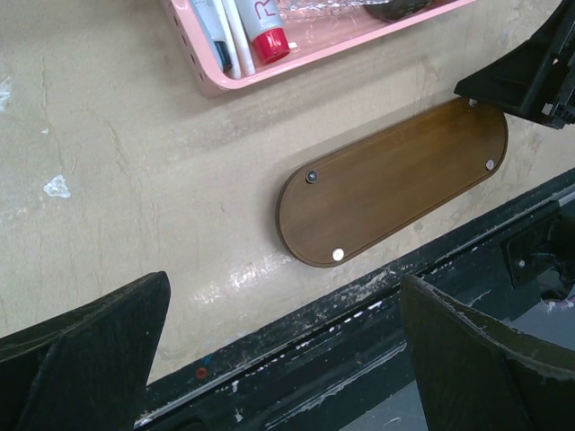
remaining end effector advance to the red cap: 237 mm
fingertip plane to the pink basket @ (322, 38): 298 mm
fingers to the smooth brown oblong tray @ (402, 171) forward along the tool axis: 226 mm
